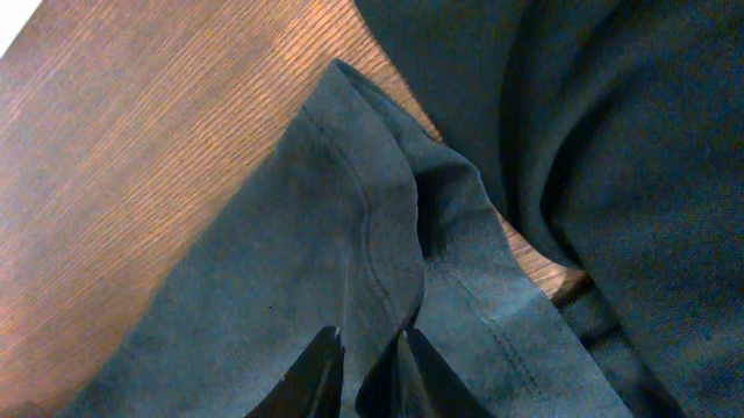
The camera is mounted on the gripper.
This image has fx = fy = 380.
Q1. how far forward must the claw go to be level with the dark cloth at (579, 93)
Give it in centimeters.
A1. 5 centimeters

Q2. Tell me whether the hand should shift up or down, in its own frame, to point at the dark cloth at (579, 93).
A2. up

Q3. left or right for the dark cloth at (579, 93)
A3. right

